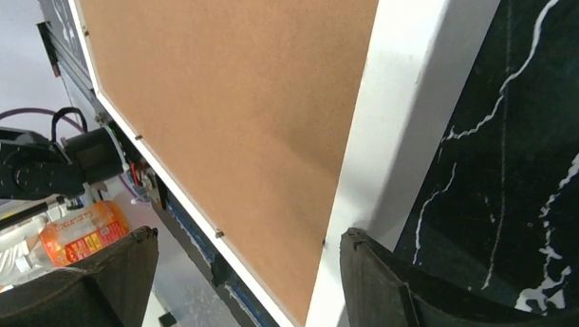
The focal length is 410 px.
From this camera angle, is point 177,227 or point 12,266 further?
point 12,266

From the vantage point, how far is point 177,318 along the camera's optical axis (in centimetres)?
77.6

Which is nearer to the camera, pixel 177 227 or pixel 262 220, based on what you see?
pixel 262 220

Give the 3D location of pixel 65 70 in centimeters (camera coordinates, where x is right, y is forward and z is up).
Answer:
(-35.7, 64.2, 14.8)

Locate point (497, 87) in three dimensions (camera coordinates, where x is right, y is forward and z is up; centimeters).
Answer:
(5.7, 11.6, 2.1)

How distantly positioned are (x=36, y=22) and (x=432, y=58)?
71.4cm

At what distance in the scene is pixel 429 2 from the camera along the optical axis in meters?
0.099

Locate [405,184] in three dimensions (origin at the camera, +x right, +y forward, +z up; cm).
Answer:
(3.8, 13.9, -0.7)

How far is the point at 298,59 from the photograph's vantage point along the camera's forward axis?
0.154 metres

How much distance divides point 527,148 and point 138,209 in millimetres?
605

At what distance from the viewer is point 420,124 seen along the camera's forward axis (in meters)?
0.122

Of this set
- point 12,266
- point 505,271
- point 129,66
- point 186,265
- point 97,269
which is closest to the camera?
point 97,269

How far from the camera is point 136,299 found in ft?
0.393

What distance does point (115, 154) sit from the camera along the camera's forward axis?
0.477 metres

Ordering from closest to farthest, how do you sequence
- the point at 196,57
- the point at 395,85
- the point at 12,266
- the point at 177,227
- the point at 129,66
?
the point at 395,85
the point at 196,57
the point at 129,66
the point at 177,227
the point at 12,266

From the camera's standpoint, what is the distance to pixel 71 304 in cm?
7.9

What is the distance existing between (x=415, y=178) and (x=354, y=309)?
0.048 meters

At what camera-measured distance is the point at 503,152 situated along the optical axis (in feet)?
0.398

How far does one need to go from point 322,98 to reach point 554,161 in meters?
0.074

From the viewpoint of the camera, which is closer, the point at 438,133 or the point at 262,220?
the point at 438,133

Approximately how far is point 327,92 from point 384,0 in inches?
1.74

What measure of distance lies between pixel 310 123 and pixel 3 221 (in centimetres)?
87.8

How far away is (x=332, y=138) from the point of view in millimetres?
155
